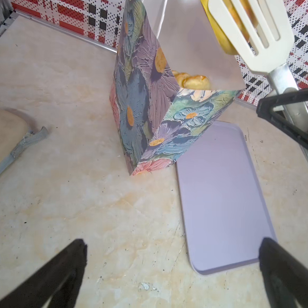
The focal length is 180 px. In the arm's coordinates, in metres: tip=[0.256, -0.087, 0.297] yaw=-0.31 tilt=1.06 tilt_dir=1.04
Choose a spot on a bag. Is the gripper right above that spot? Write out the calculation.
Bag: at (143, 106)
Where the gripper would land: (112, 261)
Error right in the picture: about -0.003 m
Error up in the picture: about 0.190 m
Picture right, in the arm's axes = (cos(yaw), sin(yaw)) = (cos(-0.31), sin(-0.31)) = (0.952, -0.305)
Picture up, in the arm's axes = (-sin(yaw), cos(yaw)) = (0.305, 0.952)
Move = error right * picture right + error up * picture up = -0.003 * (0.952, -0.305) + 0.190 * (0.305, 0.952) = (0.055, 0.182) m
Target = tip + move = (0.256, -0.087) + (0.055, 0.182) = (0.311, 0.095) m
Distance to move = sqrt(0.055^2 + 0.182^2) = 0.190 m
Lined up (within 0.02 m)? 0.190 >= 0.02, so no
